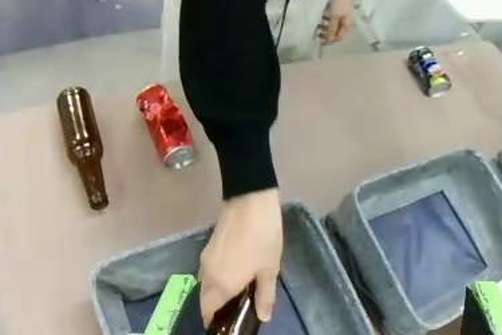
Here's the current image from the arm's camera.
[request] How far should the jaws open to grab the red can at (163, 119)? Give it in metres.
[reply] 0.059 metres
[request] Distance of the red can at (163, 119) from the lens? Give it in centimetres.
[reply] 72.5 centimetres
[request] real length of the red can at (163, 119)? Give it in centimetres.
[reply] 14.0 centimetres
